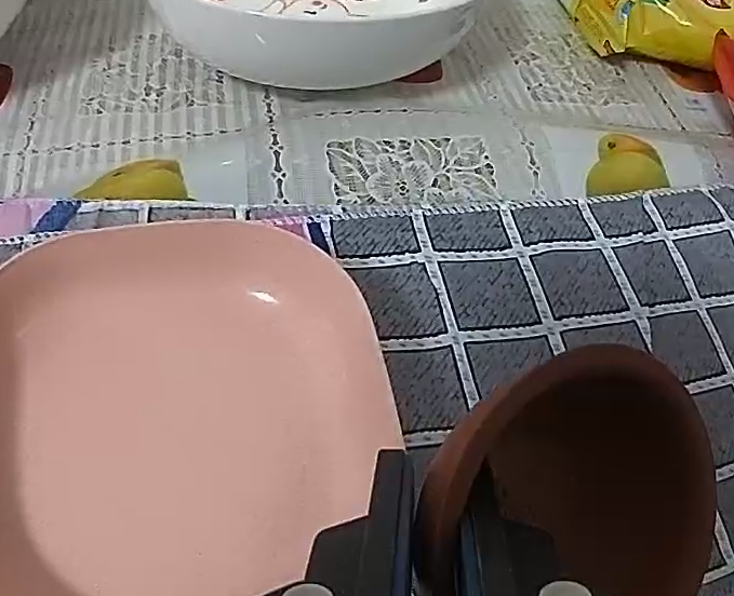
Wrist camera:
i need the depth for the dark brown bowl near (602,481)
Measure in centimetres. Approximately 12.8 cm
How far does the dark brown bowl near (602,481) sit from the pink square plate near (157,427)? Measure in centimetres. Approximately 14.3 cm
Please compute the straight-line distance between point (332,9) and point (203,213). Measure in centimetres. Approximately 16.2 cm
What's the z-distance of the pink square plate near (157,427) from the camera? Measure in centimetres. Approximately 20.9 cm
